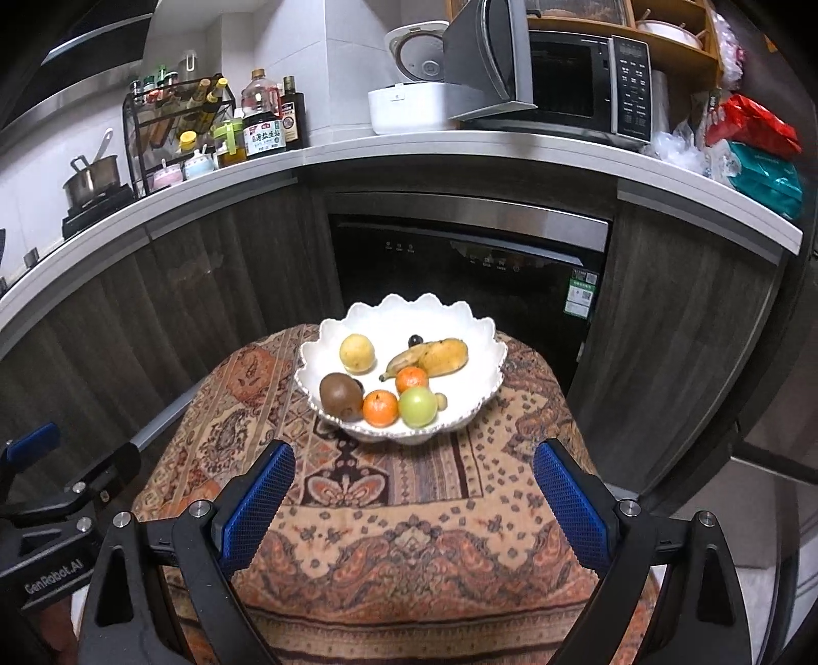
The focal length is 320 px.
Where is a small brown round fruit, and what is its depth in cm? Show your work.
Location: (339, 391)
Opposite edges: (320, 396), (362, 396)
Apparent size = 362 − 320 = 42 px
Real size ≈ 5.3 cm
Depth = focal length × real size / apparent size = 320 × 5.3 / 42 = 40.4 cm
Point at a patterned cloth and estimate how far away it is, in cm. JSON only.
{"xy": [435, 550], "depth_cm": 27.1}
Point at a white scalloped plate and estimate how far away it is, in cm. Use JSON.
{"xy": [396, 319], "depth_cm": 53.0}
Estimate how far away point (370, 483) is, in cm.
34.1
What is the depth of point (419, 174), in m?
0.507
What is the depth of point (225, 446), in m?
0.376
